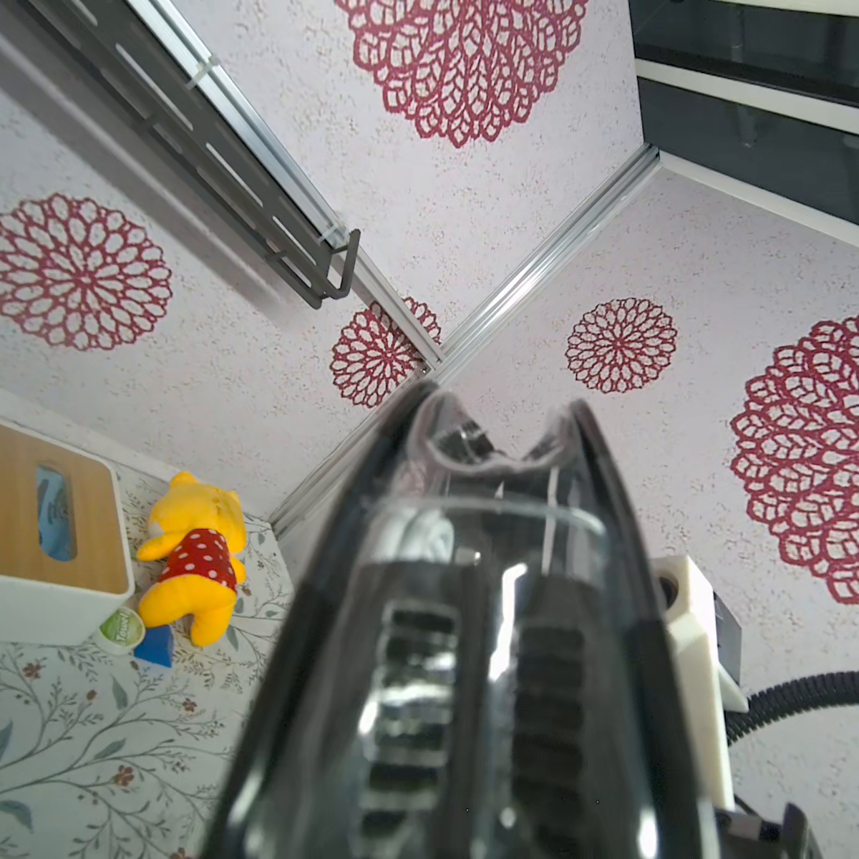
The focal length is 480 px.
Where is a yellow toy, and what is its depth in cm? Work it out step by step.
Position in the image: (199, 535)
Endpoints: (169, 624), (219, 489)
Apparent size = √((219 - 169)² + (624 - 489)²) = 144 px
Actual size ≈ 16.5 cm
Distance = focal length · actual size / apparent size = 480 · 16.5 / 144 = 55.0 cm
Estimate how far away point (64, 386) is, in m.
0.59
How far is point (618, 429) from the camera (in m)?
0.72
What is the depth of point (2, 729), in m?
0.33
